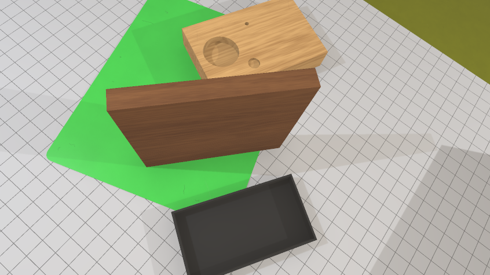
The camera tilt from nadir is 21°.
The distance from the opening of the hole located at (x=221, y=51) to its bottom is 1.4 cm.
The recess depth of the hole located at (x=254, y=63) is 0.4 cm.
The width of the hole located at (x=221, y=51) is 5.1 cm.
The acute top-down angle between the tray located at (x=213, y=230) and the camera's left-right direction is 19°.
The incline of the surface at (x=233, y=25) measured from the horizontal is 0°.
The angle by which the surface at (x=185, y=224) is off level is 0°.
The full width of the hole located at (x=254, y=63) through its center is 1.7 cm.
